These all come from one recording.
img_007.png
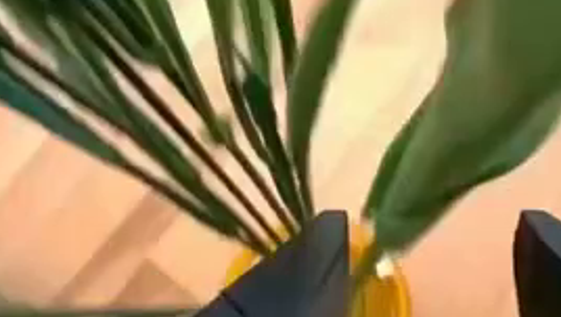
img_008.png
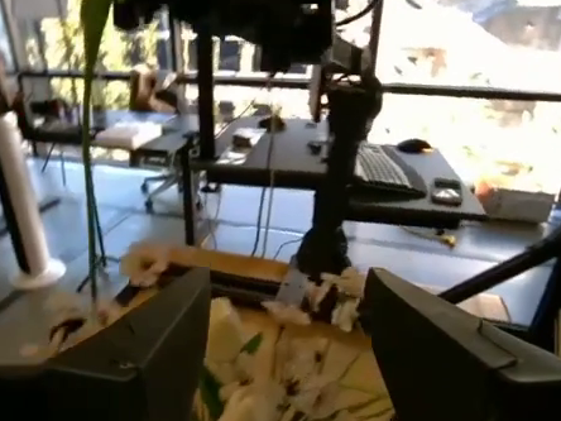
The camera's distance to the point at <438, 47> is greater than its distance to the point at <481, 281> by two hundred sixty centimetres.
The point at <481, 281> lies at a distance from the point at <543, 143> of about three hundred fourteen centimetres.
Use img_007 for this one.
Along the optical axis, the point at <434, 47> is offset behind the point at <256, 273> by twenty-five centimetres.
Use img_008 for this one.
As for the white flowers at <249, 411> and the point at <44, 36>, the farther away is the point at <44, 36>.
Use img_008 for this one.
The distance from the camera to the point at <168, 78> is three hundred sixteen centimetres.
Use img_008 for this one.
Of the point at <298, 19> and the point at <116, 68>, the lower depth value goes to the point at <298, 19>.
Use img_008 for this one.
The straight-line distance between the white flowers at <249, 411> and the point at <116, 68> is three hundred sixty-two centimetres.
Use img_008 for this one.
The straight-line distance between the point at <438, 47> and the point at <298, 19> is three hundred thirty-two centimetres.
